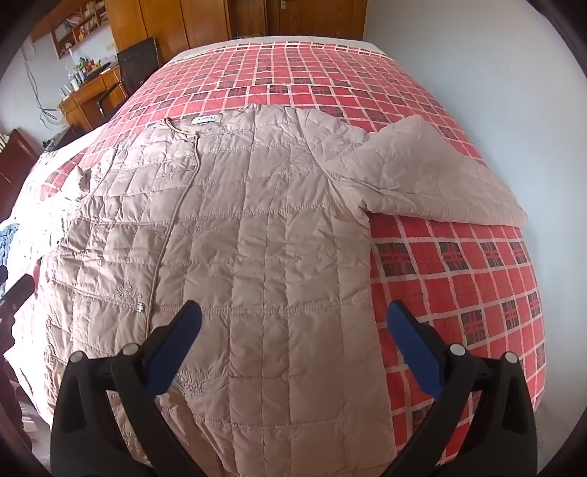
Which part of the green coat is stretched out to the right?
A sleeve is stretched out to the right, but the coat is beige or pinkish-grey, not green.

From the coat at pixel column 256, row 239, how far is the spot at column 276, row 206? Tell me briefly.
Estimated: 1.8 inches.

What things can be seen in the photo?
There is a quilted coat on a checked cloth, with a dark chair, wooden furniture, a small shelf, pale walls and black gripper fingers around it.

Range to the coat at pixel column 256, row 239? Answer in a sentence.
That's 8.9 inches.

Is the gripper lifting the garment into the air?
No, the garment is lying spread out flat on the cloth.

